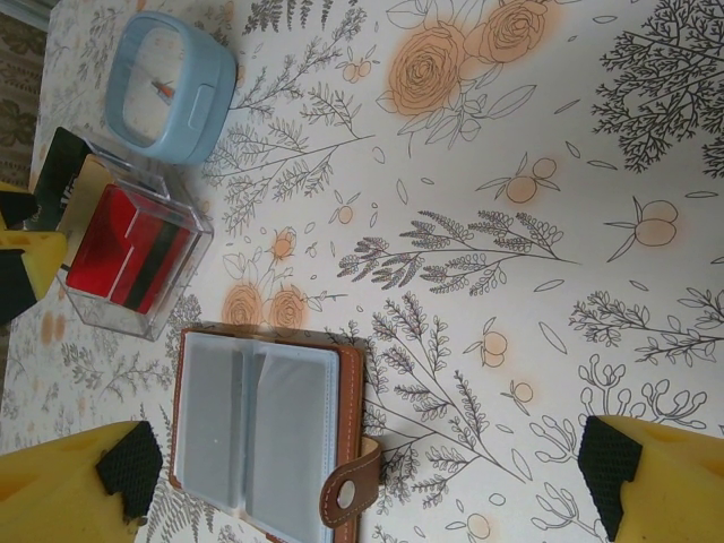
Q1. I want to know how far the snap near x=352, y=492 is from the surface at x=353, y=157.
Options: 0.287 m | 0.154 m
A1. 0.154 m

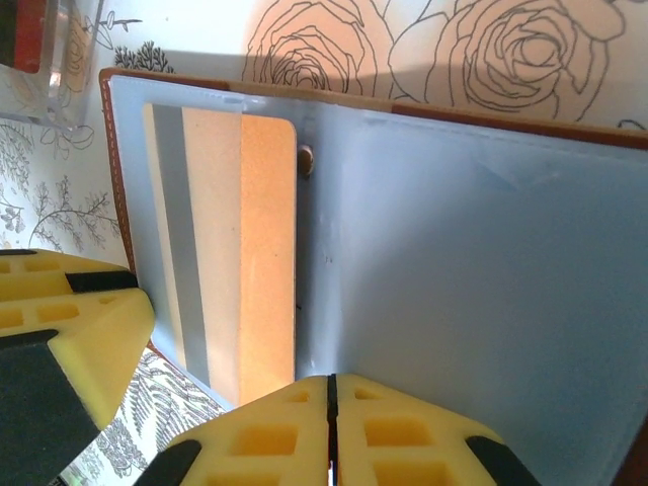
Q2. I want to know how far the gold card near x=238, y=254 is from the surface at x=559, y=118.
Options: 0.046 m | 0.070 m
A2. 0.070 m

